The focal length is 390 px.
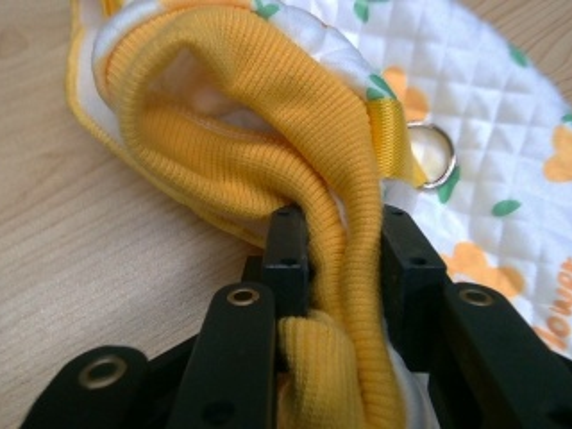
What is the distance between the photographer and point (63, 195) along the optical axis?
0.421ft

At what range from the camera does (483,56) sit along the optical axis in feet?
0.363

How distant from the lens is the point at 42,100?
0.468ft

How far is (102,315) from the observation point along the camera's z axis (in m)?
0.114

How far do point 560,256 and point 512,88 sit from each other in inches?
1.99

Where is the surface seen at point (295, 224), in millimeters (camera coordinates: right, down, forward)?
(2, 2, 89)

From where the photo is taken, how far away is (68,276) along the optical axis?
0.118 metres

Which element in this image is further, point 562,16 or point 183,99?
point 562,16

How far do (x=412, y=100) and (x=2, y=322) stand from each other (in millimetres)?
138

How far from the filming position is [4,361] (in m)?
0.107

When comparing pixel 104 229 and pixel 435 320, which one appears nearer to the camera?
pixel 435 320

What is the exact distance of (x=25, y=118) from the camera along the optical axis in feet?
0.456

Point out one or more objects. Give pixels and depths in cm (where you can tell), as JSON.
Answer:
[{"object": "small metal ring", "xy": [431, 156]}, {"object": "quilted fabric", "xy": [537, 134], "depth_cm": 12.0}]

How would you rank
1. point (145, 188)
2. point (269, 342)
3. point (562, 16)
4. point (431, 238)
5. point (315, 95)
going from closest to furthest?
point (269, 342) → point (315, 95) → point (431, 238) → point (145, 188) → point (562, 16)

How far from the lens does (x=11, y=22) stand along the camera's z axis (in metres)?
0.156

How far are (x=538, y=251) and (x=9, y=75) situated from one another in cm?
18.9

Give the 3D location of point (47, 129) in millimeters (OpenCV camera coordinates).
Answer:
(-83, -30, 138)

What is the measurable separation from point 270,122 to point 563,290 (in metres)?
0.091
